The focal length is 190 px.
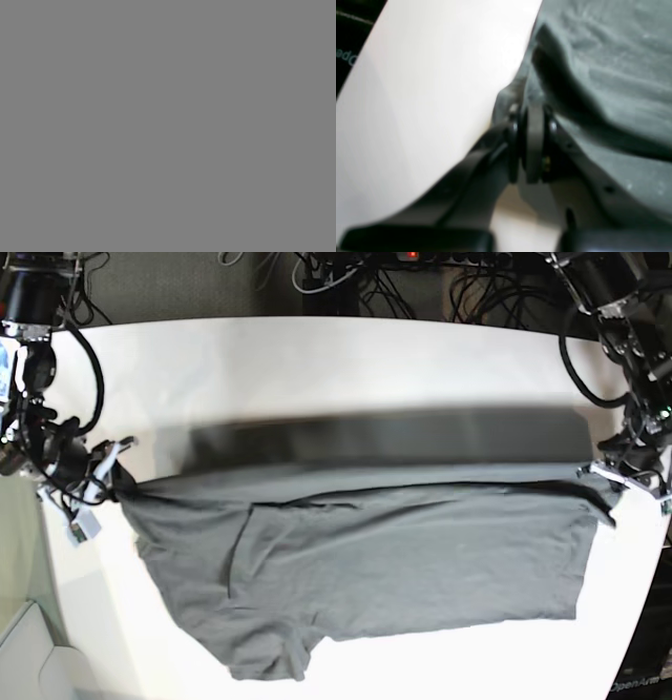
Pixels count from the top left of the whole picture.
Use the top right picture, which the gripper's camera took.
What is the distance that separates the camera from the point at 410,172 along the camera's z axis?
8.05 inches

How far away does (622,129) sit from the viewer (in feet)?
0.521

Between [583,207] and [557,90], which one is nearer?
[583,207]

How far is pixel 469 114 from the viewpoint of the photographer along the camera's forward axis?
0.204 meters

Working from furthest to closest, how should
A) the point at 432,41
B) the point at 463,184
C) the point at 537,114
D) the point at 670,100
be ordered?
the point at 432,41 > the point at 670,100 > the point at 537,114 > the point at 463,184

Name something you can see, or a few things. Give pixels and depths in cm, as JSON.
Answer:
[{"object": "t-shirt", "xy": [648, 105], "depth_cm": 16.4}]

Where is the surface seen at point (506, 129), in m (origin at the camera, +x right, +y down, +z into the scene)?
(0.002, 0.002, 0.095)

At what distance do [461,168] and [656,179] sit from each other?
17.4 cm

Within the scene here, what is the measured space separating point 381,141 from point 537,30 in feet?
0.651

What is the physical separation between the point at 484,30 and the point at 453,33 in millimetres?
35

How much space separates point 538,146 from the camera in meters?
0.095

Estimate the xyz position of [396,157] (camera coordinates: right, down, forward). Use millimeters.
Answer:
(-109, 33, 209)

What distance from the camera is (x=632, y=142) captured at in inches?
6.27

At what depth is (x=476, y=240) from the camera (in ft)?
0.131

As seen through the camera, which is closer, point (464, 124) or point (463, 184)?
point (463, 184)

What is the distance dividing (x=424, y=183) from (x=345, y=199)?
0.271ft

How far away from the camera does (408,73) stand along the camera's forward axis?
22.0cm

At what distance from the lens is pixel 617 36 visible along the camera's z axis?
180 millimetres
